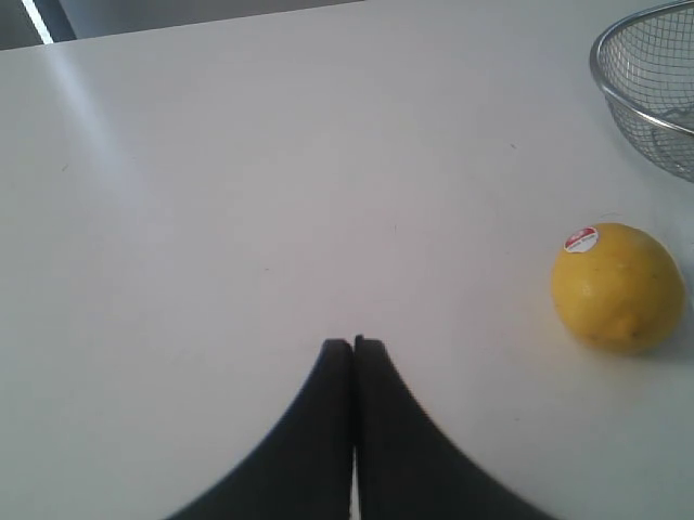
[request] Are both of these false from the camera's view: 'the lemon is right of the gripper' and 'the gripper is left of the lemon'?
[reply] no
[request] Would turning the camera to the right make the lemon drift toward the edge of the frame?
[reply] no
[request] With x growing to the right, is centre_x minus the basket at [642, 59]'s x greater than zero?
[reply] no
